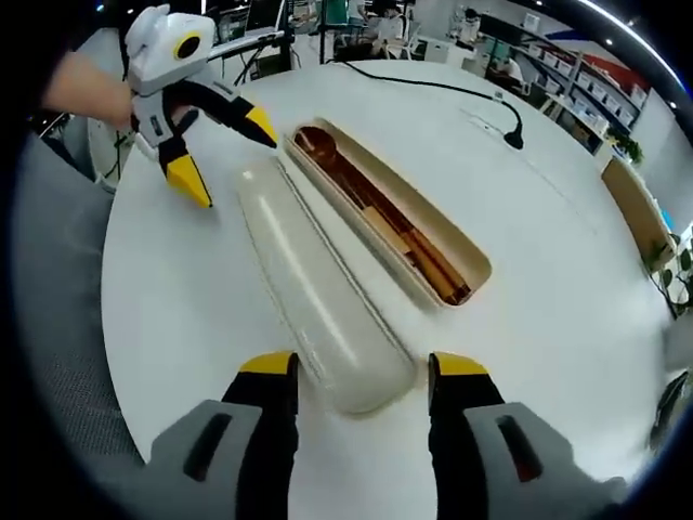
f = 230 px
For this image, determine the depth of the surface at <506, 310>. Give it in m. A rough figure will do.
0.14m or so.

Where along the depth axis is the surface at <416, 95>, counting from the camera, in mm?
It's 355mm away.

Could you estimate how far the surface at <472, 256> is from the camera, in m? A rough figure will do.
0.14m.

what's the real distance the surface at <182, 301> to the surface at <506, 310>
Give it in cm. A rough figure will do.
Approximately 25cm.

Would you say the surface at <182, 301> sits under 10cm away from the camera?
no

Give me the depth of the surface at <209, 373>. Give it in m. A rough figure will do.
0.11m, roughly.

